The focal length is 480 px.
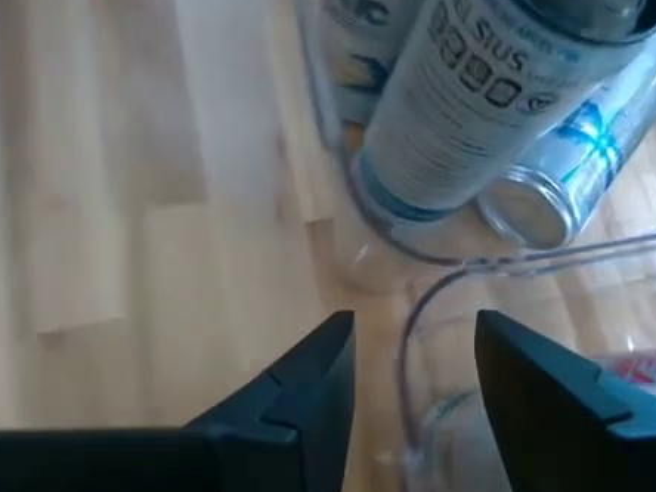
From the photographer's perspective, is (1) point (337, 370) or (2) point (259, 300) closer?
(1) point (337, 370)

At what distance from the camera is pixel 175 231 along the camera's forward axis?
0.24m

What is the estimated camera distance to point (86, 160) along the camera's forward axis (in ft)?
0.78

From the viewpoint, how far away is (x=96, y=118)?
0.801 ft

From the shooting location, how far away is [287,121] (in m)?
0.26

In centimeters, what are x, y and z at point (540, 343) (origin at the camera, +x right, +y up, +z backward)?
(3.8, -1.7, -8.2)

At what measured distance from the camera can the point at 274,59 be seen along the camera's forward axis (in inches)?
10.61

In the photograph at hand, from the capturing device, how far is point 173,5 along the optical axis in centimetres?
26.8

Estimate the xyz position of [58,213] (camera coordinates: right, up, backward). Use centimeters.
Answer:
(-12.1, 1.5, -22.9)

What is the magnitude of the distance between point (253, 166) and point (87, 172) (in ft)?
0.25

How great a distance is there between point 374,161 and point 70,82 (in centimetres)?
16.0

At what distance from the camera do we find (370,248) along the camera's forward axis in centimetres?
24.9

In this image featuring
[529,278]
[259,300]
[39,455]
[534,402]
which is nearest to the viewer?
[39,455]

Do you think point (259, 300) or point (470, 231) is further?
point (470, 231)

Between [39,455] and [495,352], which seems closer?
[39,455]

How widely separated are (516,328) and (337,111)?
0.20 metres

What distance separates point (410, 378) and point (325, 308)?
0.05m

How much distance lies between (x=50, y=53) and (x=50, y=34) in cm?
1.1

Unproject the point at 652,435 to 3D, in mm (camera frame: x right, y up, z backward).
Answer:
(35, -20, -48)

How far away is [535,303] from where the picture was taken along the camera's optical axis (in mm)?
255

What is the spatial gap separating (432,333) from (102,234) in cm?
16.4

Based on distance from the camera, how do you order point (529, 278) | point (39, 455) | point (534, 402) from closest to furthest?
point (39, 455)
point (534, 402)
point (529, 278)

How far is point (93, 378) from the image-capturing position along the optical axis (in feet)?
0.70
